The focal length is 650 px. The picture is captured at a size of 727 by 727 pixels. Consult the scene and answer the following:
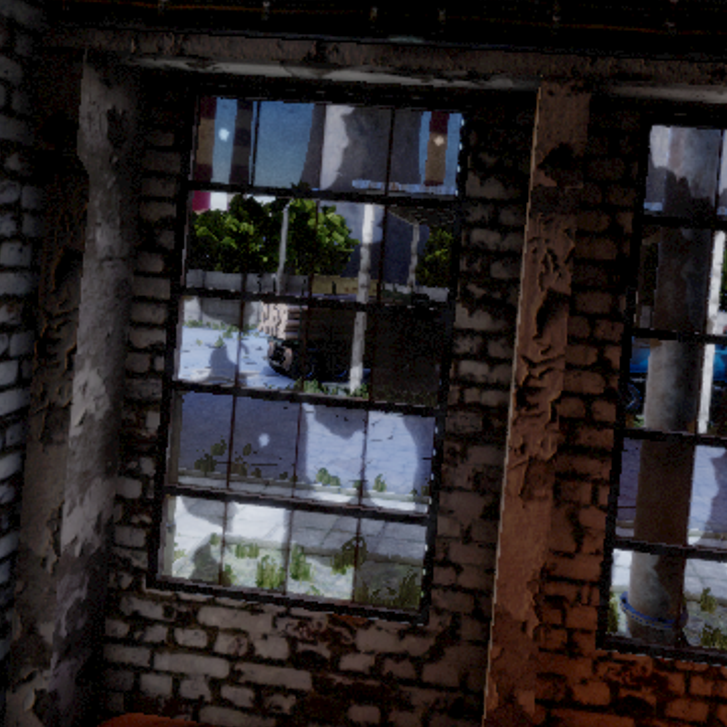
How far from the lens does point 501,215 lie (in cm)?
599

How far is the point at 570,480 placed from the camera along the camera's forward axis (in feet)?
20.4

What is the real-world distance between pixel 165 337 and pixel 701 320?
5667 mm

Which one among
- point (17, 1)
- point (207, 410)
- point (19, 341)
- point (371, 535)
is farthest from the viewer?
point (207, 410)

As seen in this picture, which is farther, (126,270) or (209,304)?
(209,304)

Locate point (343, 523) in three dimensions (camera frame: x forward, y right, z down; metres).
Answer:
(13.67, -0.32, 3.10)

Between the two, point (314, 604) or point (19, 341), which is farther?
point (314, 604)

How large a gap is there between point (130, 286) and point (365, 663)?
442 centimetres

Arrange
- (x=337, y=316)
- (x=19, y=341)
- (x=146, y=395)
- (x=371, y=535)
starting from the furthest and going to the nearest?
(x=337, y=316)
(x=371, y=535)
(x=146, y=395)
(x=19, y=341)

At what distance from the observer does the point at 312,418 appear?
22205 mm

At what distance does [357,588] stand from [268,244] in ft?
149

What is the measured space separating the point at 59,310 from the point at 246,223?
4158 centimetres

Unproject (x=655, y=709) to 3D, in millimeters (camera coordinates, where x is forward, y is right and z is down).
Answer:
(6336, 2793, 3240)

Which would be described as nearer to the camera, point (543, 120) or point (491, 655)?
point (543, 120)

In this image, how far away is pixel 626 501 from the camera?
51.6ft

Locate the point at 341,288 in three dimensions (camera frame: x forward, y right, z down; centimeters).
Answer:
(5207, -159, -620)

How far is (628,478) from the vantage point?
57.4ft

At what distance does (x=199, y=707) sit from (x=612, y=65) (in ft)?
23.9

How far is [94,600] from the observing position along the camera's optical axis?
718cm

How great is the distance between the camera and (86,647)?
718 centimetres

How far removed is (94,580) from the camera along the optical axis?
7.12 metres

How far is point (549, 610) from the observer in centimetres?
642

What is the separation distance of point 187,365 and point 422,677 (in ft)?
82.1
